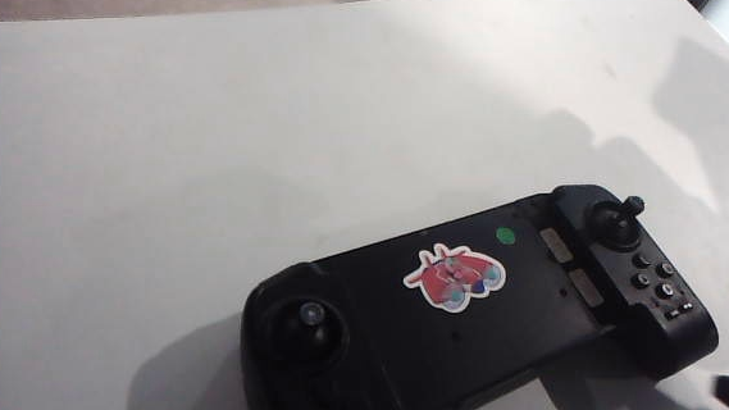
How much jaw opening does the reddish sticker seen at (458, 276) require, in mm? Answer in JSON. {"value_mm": 35}
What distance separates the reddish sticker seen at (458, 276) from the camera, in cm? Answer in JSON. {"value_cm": 27.0}
